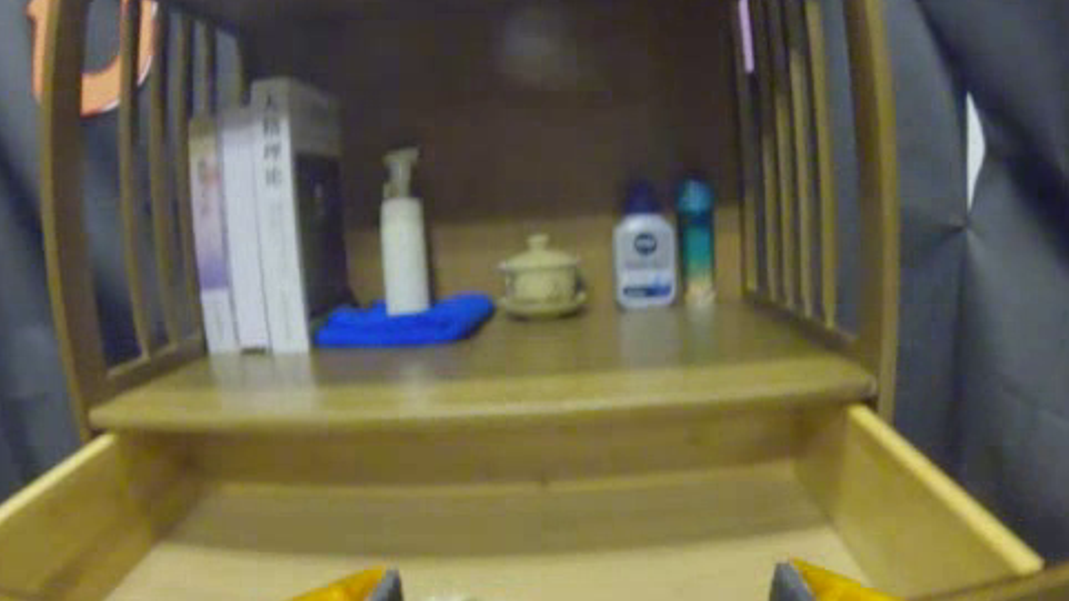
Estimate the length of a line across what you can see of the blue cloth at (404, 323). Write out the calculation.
Physical size ≈ 16.6 cm
Endpoints: (315, 335), (491, 313)
Apparent size = sqrt((491 - 315)^2 + (335 - 313)^2) = 177 px
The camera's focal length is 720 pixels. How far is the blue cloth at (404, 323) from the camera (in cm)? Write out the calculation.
Distance from the camera = focal length * physical size / apparent size = 720 * 16.6 / 177 = 67.5 cm
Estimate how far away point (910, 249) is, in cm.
102.9
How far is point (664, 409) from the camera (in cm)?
42.2
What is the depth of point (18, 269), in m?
0.953
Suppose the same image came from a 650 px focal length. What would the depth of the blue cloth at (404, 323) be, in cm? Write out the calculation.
Distance from the camera = focal length * physical size / apparent size = 650 * 16.6 / 177 = 61.0 cm
